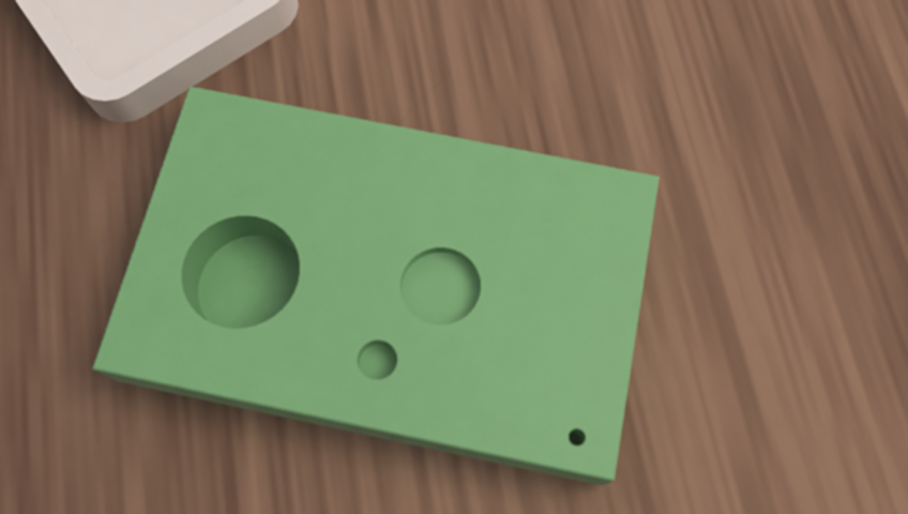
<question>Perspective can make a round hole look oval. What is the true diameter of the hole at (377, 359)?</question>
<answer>roughly 1.2 cm</answer>
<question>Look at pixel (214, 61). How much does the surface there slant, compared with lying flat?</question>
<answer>roughly 90°</answer>
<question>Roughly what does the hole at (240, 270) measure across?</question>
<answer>roughly 3.5 cm</answer>
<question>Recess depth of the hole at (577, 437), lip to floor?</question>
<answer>roughly 0.9 cm</answer>
